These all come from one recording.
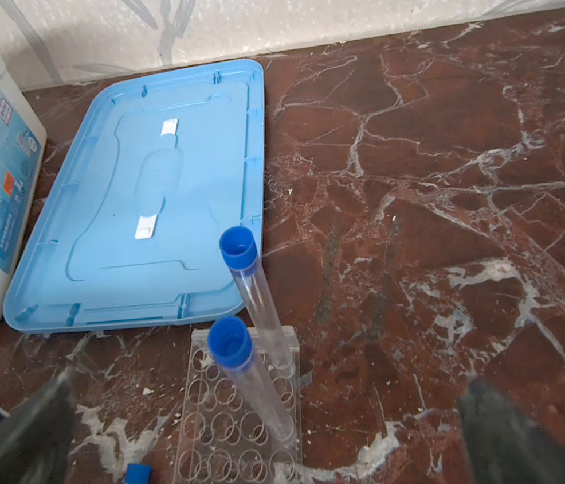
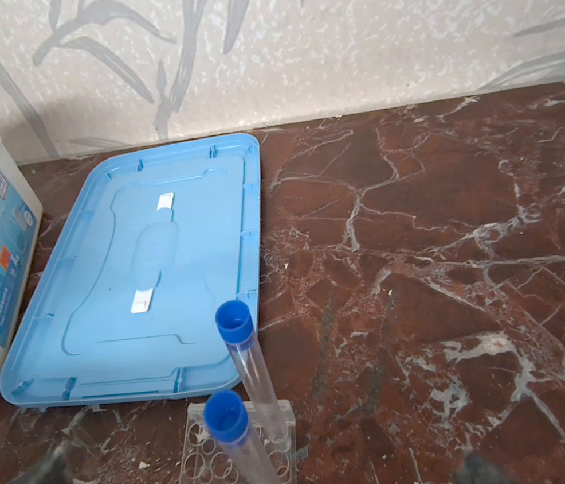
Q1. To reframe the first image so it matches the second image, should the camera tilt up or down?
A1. Up.

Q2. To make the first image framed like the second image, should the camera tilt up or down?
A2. Up.

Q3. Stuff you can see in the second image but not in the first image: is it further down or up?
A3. Up.

